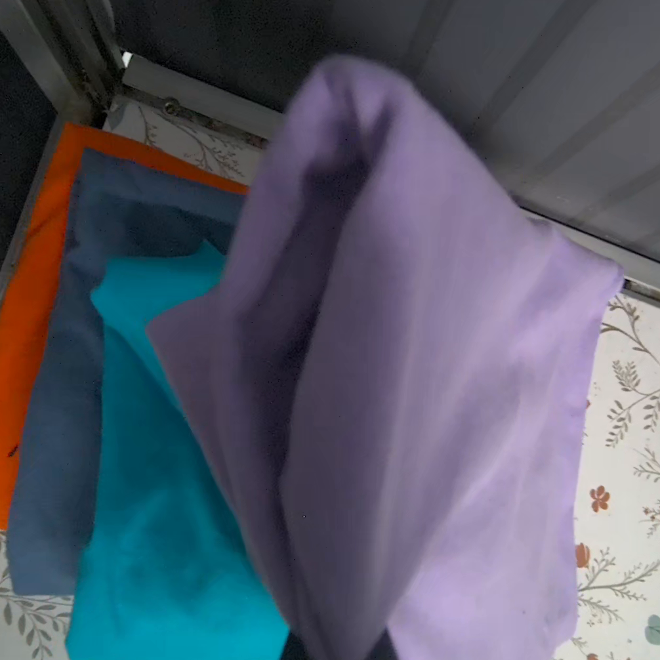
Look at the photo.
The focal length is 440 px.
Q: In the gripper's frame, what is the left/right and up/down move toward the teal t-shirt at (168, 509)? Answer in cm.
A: 6.9 centimetres left and 5.1 centimetres down
